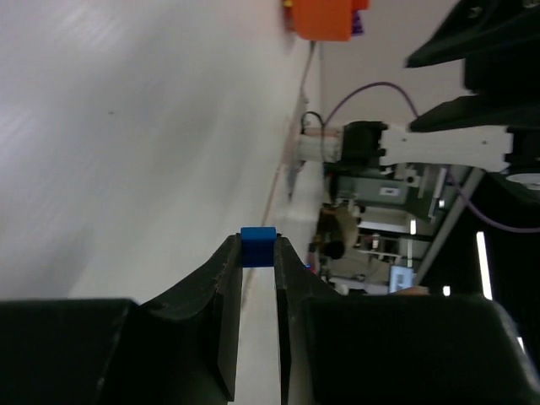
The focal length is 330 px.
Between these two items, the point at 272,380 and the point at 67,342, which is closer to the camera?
the point at 67,342

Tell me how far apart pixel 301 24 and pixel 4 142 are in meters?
0.463

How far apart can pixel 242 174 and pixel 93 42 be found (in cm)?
23.4

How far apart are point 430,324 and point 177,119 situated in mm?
230

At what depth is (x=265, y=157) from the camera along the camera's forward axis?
470mm

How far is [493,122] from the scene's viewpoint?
19.6 cm

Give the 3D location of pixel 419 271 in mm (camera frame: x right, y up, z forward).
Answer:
(2188, -1020, 4914)

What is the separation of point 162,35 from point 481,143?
0.506m

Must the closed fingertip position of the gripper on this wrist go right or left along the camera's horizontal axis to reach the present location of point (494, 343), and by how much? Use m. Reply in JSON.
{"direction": "right", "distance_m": 0.028}

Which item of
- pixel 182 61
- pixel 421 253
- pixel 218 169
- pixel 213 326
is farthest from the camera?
pixel 421 253

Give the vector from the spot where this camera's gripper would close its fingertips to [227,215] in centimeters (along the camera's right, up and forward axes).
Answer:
(-4.2, 0.5, 20.0)

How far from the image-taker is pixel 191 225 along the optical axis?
274 mm

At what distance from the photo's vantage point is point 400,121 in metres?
0.927

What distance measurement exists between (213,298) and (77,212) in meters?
0.113

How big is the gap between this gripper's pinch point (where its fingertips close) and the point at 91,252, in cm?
8.9

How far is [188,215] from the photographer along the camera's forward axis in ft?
0.875

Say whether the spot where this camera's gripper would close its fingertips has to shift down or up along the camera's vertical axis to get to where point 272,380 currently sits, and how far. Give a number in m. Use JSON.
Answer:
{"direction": "down", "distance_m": 0.341}

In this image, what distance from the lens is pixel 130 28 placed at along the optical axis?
0.178 meters

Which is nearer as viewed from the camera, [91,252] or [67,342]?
[67,342]

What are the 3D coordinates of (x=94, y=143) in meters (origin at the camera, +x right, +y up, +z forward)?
(-0.089, 0.029, 0.163)

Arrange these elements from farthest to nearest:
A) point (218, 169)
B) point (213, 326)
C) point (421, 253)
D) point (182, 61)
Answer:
point (421, 253) → point (218, 169) → point (182, 61) → point (213, 326)

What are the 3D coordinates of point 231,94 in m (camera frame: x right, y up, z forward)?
(-0.041, 0.107, 0.324)

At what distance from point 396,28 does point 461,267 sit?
4485 mm

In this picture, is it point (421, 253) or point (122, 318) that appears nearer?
point (122, 318)

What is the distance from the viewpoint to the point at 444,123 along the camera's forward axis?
0.645 feet

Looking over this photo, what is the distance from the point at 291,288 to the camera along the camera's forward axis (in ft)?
0.279

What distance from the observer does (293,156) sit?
25.77 inches
